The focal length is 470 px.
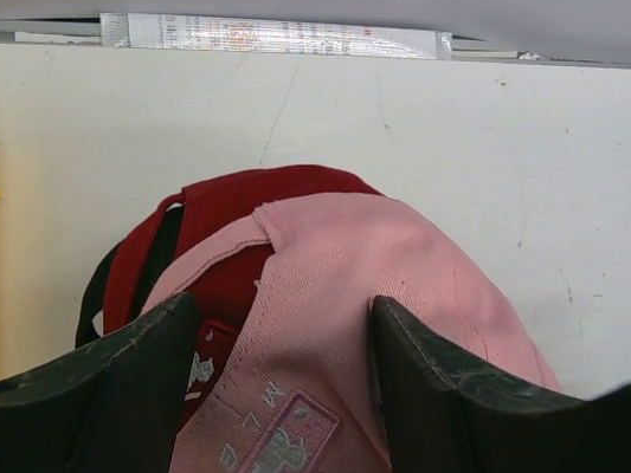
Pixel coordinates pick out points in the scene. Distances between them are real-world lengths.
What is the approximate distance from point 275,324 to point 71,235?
0.28m

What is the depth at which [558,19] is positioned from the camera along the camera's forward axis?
1.486ft

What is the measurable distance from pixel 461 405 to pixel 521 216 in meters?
0.42

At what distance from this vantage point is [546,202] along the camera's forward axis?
45.7cm

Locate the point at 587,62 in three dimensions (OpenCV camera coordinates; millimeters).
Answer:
(293, -187, 512)

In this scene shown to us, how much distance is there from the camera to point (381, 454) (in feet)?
0.42

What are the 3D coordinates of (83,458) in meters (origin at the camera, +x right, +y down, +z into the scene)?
(-0.036, 0.035, 0.069)

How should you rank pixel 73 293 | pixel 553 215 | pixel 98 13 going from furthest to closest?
1. pixel 553 215
2. pixel 98 13
3. pixel 73 293

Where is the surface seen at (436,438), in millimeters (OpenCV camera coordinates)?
(20, 33, 75)

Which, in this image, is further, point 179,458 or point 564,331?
point 564,331

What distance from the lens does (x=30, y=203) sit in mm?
341

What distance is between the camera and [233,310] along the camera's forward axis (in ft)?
0.46

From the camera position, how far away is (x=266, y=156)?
39.2cm

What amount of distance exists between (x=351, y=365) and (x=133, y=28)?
1.218 feet

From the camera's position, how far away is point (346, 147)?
41.2 centimetres

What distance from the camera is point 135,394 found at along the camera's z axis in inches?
3.58

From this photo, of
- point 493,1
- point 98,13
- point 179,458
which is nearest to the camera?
point 179,458

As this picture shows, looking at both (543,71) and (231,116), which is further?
(543,71)

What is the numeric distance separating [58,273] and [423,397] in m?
0.33

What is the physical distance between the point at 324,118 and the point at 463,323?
0.29 m

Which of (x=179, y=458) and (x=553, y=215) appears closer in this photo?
(x=179, y=458)

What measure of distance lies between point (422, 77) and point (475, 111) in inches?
2.42

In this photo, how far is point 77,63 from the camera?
0.36 m
